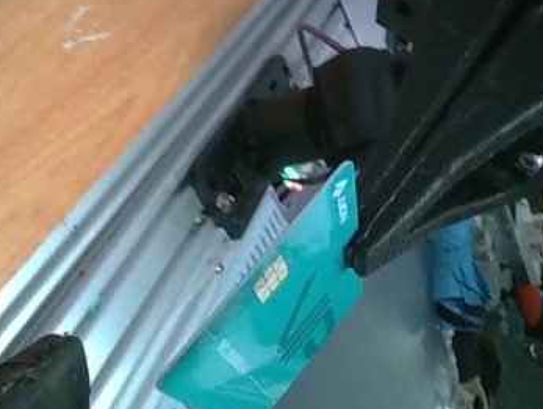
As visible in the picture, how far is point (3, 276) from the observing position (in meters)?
0.32

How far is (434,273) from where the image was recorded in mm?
871

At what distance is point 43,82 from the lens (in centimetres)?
34.9

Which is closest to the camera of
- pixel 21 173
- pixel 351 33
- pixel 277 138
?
pixel 21 173

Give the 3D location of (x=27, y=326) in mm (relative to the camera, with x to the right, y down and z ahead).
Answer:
(-126, 62, 324)

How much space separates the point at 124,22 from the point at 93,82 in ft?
0.19

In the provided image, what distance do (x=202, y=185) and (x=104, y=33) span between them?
127 mm

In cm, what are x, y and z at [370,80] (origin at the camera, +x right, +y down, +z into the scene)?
(7.1, -8.9, 43.4)

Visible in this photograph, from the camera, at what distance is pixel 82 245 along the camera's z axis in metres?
0.36

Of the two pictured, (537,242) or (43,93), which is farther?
(537,242)

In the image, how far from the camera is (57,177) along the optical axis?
0.35 m

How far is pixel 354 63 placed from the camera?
437 mm

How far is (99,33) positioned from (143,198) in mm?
111

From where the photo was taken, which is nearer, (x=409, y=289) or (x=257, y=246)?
(x=257, y=246)

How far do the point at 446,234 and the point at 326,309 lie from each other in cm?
76.8

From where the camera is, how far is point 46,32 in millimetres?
355

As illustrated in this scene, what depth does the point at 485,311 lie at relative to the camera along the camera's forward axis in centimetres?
87.0

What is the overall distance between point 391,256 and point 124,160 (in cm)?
27.9

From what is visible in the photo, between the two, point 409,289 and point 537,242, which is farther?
point 537,242

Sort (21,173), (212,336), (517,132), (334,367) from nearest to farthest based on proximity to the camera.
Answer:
(212,336) → (517,132) → (21,173) → (334,367)

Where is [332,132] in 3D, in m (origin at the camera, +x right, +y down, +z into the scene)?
(0.045, -0.054, 0.449)

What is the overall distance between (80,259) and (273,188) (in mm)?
219

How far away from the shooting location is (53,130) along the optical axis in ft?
1.16
